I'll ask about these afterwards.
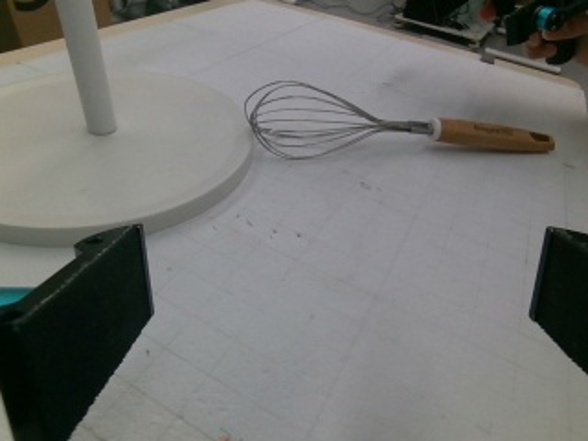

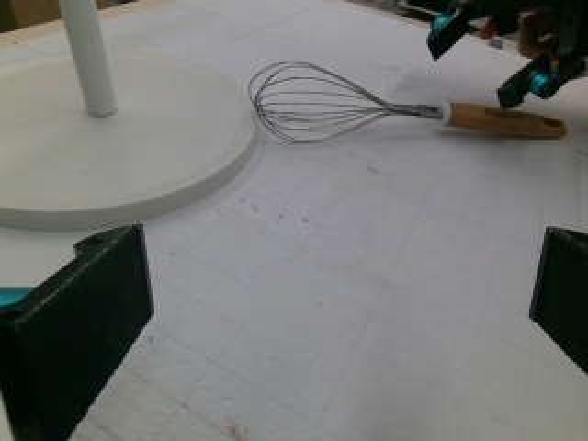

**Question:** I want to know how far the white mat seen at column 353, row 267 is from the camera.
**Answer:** 209 mm.

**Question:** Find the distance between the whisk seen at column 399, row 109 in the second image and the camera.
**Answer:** 326 mm.

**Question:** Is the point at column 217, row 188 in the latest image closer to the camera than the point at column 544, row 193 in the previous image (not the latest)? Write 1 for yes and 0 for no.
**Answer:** 1

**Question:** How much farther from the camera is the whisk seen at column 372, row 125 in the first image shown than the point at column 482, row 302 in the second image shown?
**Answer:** 146 mm.

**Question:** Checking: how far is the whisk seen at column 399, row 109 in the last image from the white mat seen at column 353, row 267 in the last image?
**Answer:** 174 mm.

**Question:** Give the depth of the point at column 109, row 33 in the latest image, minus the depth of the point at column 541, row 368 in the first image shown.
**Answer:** 214 mm.

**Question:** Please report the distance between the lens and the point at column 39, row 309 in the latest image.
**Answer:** 59 mm.

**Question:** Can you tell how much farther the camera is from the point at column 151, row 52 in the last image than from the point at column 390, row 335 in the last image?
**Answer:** 202 mm.

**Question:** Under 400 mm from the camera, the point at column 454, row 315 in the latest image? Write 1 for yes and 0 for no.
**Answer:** 1

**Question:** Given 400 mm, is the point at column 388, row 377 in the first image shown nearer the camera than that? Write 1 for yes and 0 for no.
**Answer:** 1

